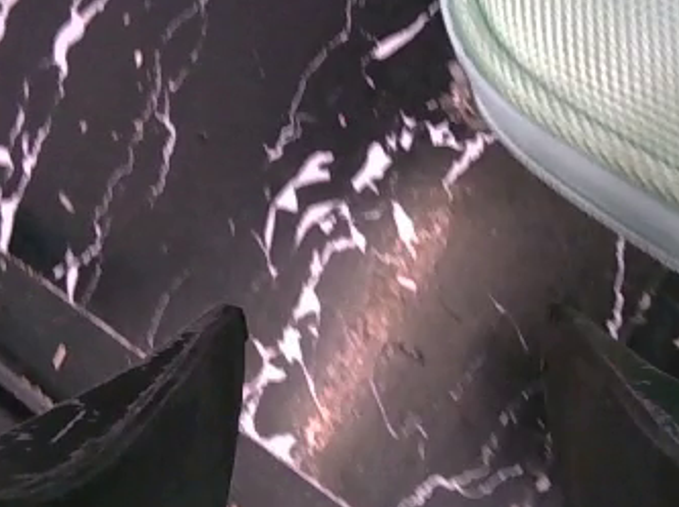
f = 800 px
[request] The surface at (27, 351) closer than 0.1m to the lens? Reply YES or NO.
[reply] NO
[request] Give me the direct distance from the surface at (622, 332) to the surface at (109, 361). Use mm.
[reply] Straight line: 162mm.
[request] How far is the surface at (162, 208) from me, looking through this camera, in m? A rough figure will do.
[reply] It's 0.26m away.
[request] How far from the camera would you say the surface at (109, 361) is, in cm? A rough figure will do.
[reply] Around 27cm.
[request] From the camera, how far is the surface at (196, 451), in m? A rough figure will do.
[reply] Its depth is about 0.11m.
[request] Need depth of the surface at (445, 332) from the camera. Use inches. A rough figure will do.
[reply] The camera is 9in from the surface at (445, 332).
